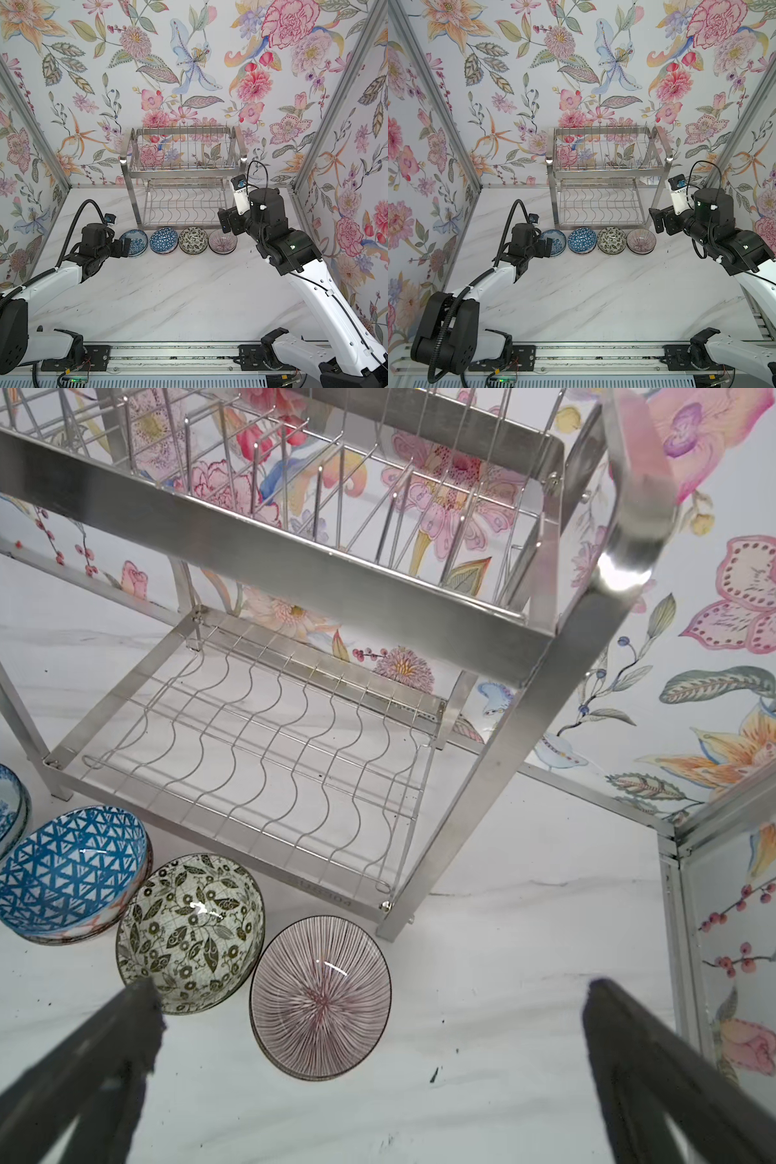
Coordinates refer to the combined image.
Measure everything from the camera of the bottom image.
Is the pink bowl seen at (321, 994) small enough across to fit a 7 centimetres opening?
no
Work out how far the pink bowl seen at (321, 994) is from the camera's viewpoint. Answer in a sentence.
It's about 38.7 centimetres away.
